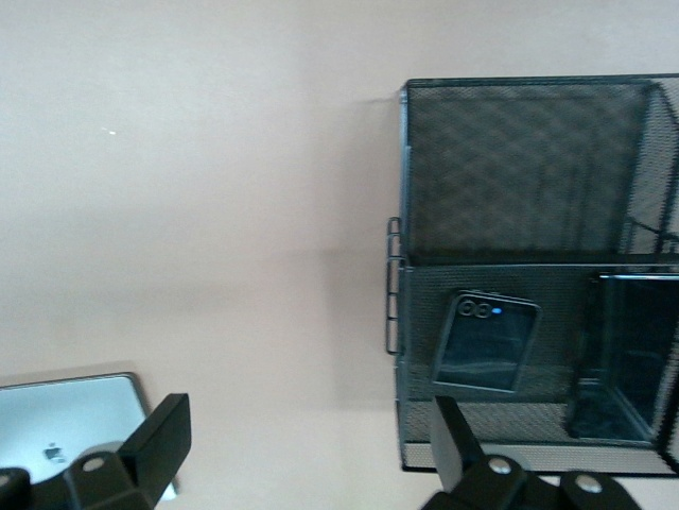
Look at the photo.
**Give me the range from the camera to the long black phone seen at 631,356.
[A] 0.341m
[B] 0.573m
[C] 0.203m**
A

**Tell me how far into the scene the small black phone seen at 486,343 sits, measured from the camera.
[A] 0.651m
[B] 0.342m
[C] 1.240m
[D] 2.359m**
B

**Can you tell if point 160,101 is closer to the camera than point 500,294?
[A] No
[B] Yes**
A

**Point 350,486 — depth?
[A] 0.576m
[B] 0.868m
[C] 1.309m
[D] 0.382m**
A

**distance camera point 626,375
[A] 0.729m
[B] 0.240m
[C] 0.504m
[D] 0.348m**
D

**Taking 0.27m as the threshold, is point 335,23 beyond it from the camera?
[A] Yes
[B] No**
A

